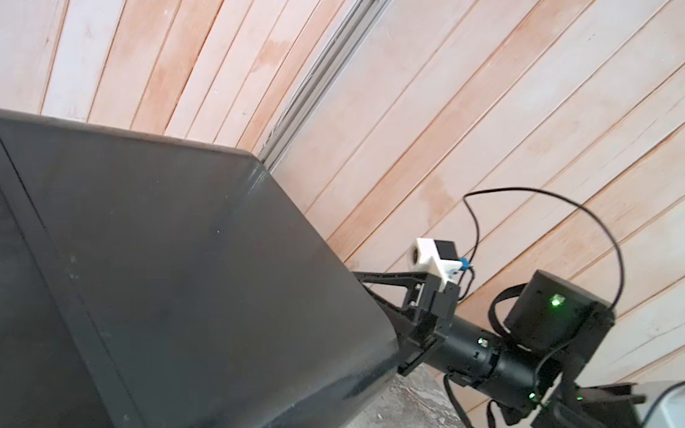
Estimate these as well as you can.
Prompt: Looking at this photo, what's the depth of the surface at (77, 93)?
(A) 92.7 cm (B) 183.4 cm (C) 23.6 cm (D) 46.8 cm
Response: (D) 46.8 cm

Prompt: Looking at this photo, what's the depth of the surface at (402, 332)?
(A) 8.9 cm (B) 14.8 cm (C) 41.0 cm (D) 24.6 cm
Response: (C) 41.0 cm

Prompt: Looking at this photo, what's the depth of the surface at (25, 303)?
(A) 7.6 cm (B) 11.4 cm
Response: (B) 11.4 cm

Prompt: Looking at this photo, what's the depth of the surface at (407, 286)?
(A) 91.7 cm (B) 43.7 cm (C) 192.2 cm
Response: (B) 43.7 cm

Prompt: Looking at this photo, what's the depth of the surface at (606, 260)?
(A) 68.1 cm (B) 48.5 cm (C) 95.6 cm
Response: (A) 68.1 cm

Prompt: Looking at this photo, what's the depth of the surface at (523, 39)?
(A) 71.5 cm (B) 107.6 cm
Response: (A) 71.5 cm

